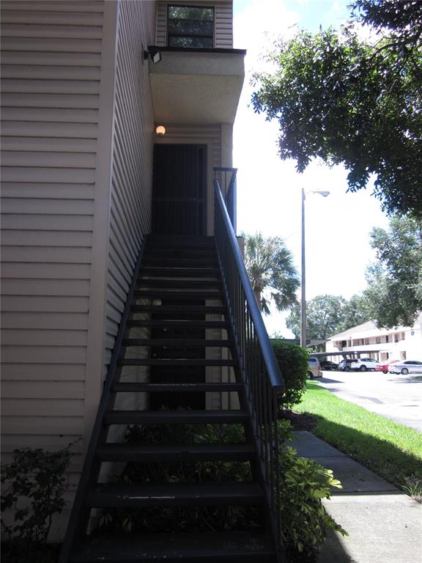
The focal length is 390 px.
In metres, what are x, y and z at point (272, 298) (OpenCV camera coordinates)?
(2.83, 0.79, 18.05)

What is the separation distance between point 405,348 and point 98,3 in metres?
38.5

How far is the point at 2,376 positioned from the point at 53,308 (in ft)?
1.84

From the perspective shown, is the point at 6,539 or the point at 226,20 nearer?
the point at 6,539

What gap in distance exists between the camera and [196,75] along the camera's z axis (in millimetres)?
5578

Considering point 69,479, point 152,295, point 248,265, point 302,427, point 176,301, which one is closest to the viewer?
point 69,479

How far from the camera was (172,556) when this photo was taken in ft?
6.80

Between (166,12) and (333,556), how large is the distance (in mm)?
8127

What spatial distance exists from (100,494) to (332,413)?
24.9 ft

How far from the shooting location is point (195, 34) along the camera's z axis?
7.03m

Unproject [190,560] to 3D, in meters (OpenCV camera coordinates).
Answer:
(-0.11, 1.45, 2.06)

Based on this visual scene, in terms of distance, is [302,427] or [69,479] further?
[302,427]

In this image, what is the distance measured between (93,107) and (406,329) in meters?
39.1

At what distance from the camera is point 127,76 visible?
382 centimetres

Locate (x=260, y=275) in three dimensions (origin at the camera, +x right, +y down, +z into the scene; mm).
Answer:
(2186, -275, 17438)

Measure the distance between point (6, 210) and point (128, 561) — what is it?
2.38 m

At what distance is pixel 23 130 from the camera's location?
3.00m

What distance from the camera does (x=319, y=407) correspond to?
9914 millimetres

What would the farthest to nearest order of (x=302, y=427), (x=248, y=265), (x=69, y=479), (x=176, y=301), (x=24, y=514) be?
(x=248, y=265) → (x=302, y=427) → (x=176, y=301) → (x=69, y=479) → (x=24, y=514)

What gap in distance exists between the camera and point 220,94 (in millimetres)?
5891

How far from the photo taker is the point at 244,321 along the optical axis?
3123 millimetres

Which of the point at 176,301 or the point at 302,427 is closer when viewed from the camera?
the point at 176,301

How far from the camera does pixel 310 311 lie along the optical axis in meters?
74.8
